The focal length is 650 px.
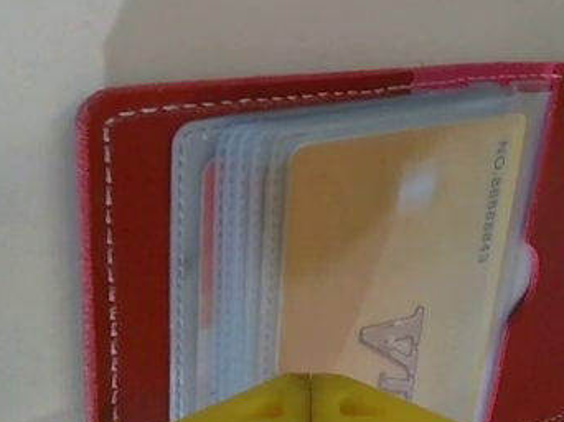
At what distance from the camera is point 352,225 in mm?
102

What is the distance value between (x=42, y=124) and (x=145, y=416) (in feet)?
0.16

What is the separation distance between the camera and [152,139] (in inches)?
3.44

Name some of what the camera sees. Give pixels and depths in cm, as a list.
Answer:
- orange card [401, 251]: 11.0 cm

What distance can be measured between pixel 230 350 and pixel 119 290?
2.0 centimetres

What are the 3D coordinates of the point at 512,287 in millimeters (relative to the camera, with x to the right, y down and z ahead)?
(51, 17, 144)

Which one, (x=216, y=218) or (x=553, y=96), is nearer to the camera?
(x=216, y=218)

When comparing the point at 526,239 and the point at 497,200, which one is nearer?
the point at 497,200

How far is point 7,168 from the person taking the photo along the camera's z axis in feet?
0.27

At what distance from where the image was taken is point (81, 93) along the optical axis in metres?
0.08

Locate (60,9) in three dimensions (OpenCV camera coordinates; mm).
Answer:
(-27, -25, 79)

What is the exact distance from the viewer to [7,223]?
85mm

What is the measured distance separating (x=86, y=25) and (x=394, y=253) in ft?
0.20

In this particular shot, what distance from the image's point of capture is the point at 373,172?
100 millimetres

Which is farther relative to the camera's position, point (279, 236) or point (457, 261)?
point (457, 261)

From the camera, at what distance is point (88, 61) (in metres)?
0.08

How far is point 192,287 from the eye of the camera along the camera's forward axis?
9.7 centimetres

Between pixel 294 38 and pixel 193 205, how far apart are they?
0.03 m
